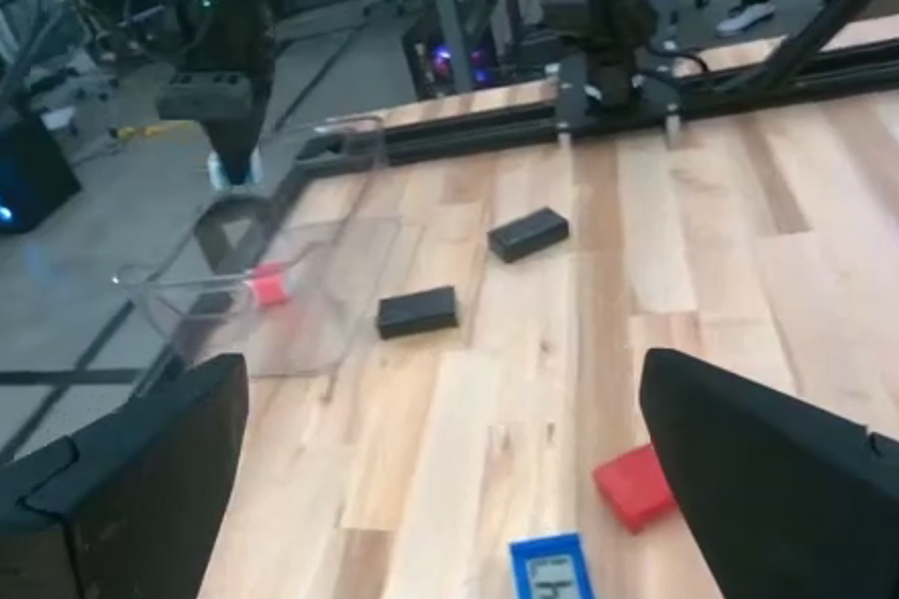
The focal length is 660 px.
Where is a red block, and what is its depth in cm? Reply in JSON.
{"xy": [630, 483], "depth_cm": 34.0}
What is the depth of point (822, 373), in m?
0.38
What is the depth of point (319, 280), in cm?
61.9
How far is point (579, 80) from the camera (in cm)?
76.1
